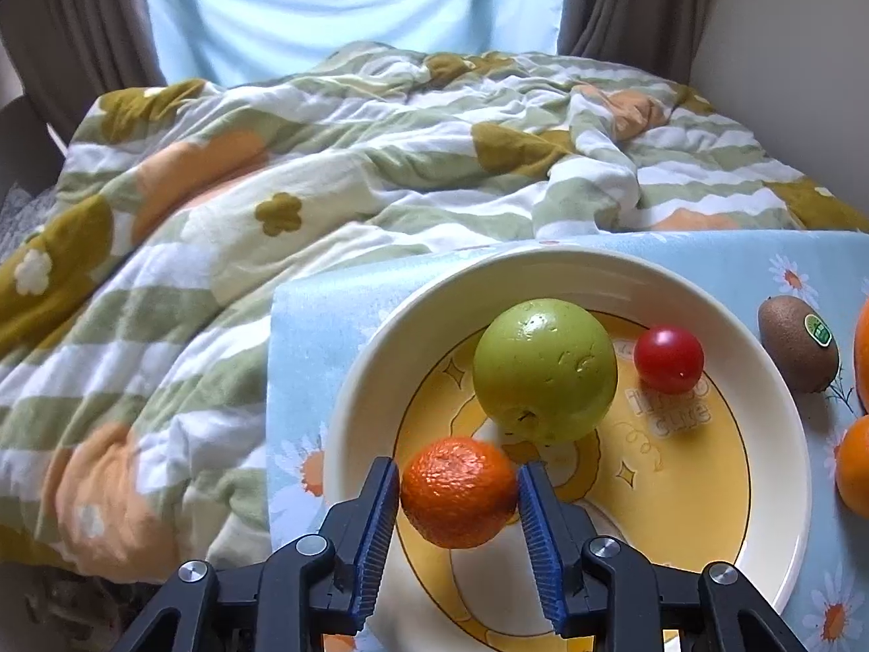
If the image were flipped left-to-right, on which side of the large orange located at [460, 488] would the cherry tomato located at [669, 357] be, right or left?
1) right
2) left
2)
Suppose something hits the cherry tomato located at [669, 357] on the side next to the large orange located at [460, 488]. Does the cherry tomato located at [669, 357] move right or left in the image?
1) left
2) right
2)
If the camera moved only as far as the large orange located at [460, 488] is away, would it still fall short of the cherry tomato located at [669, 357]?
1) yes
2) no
1)
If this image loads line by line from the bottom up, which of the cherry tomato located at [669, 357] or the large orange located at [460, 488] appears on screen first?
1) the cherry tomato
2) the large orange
2)
